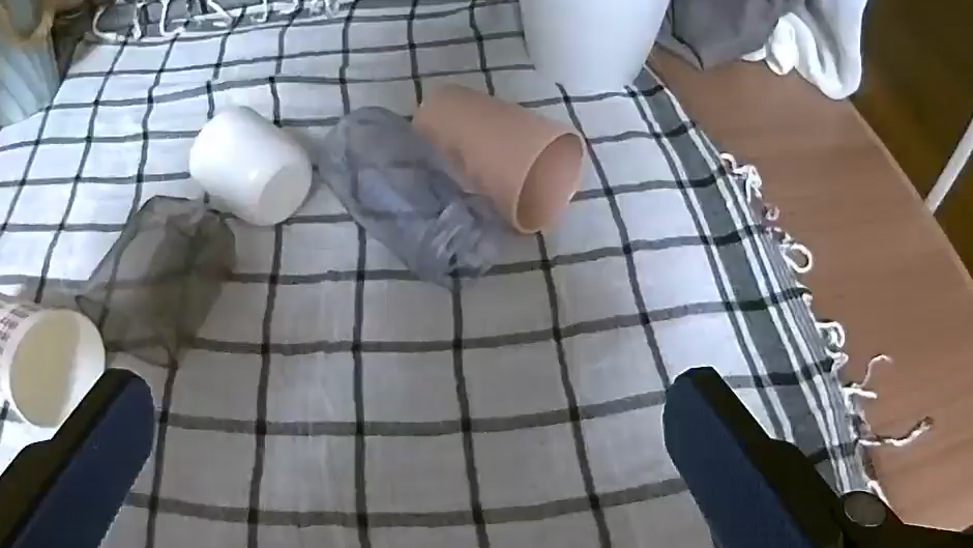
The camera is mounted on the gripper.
In a horizontally flipped copy of this photo, which side would the white cup at (251, 169) be on compared with the paper cup at (503, 150), left or right?
1. right
2. left
1.

The white cup at (251, 169) is not as close as the paper cup at (503, 150) to which side edge of the photo, left or right?
1. left
2. right
2.

